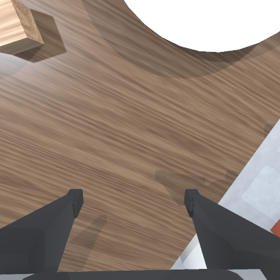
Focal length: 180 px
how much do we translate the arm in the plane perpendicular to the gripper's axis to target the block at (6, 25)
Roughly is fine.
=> 9cm to the left / 11cm up
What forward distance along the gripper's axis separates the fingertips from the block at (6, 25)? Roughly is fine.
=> 5cm
